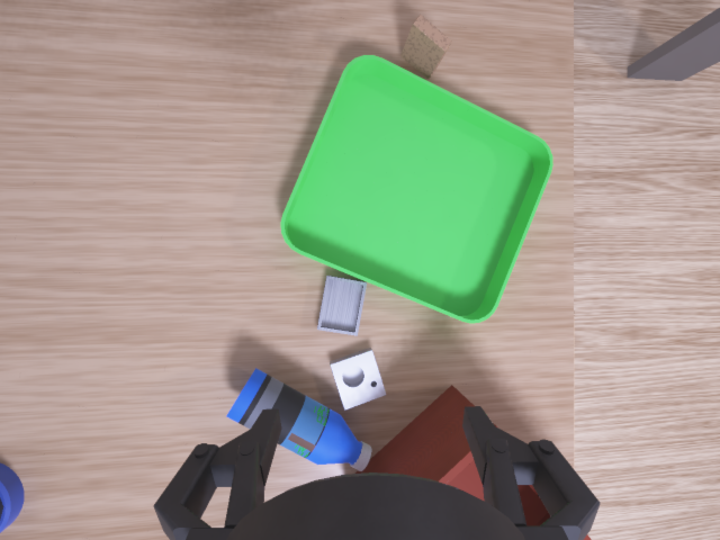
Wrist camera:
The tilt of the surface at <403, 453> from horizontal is 90°.
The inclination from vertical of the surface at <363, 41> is 90°.
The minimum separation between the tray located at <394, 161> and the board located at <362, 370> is 77 mm.
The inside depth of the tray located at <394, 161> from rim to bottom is 32 mm.
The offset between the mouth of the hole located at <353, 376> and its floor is 11 mm.
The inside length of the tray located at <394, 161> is 277 mm.
